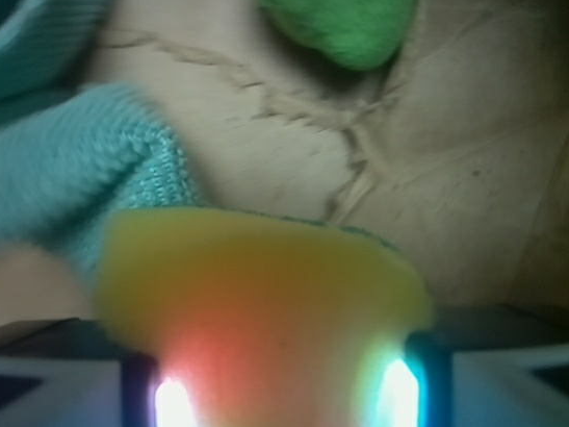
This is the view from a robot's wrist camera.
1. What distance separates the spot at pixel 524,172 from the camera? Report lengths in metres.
0.085 metres
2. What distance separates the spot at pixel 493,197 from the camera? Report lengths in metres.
0.088 metres
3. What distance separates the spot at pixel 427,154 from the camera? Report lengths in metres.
0.088 metres
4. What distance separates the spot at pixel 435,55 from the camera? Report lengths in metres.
0.081 metres
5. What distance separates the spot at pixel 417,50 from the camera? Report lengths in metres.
0.081 metres
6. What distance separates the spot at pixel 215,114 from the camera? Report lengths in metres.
0.090 metres
